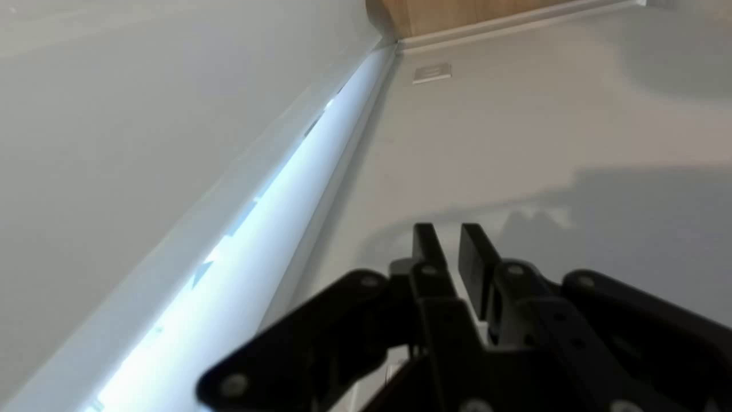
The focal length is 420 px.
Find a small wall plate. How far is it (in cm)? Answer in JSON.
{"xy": [436, 72], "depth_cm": 80.5}
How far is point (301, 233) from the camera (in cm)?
38.0
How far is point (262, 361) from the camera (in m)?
0.09
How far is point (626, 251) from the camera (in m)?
0.27
